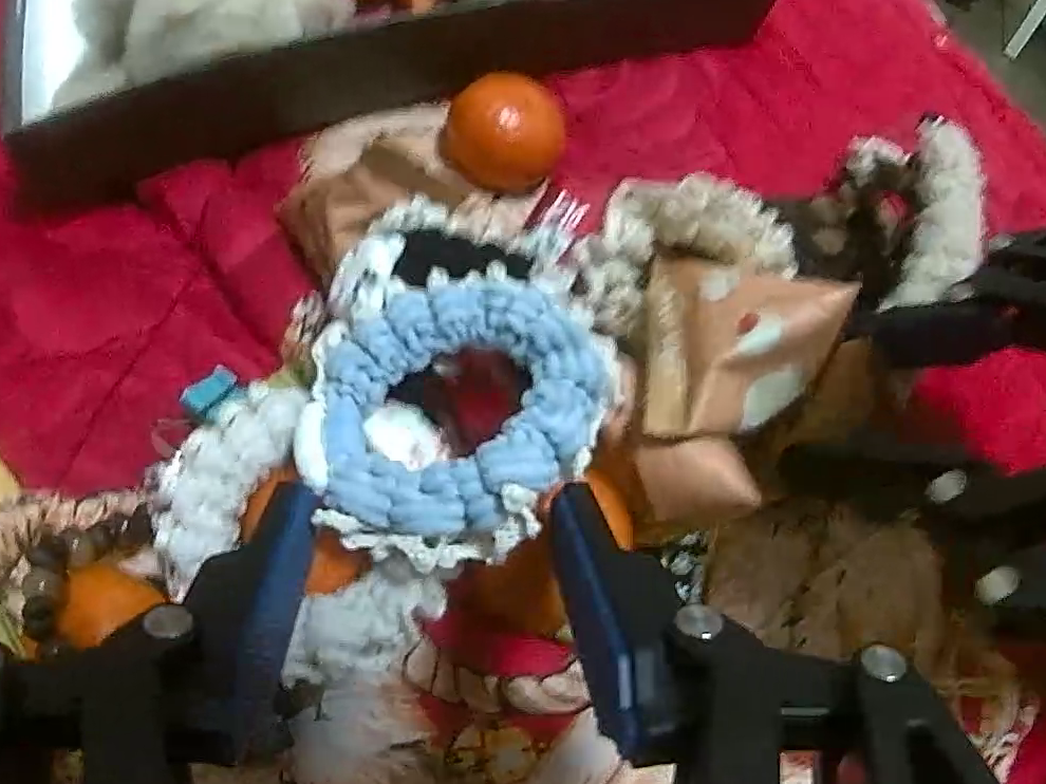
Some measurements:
Seen from the wrist camera, is moving the light blue knitted scrunchie toward the dark shallow box at <220, 109> a move to the right or to the left?
Options: right | left
left
if the fingers only open to 13 centimetres, is the light blue knitted scrunchie too wide for them?
Options: Yes | No
No
When the light blue knitted scrunchie is moved to the dark shallow box at <220, 109>, is the motion up or down in the image?
Options: up | down
up
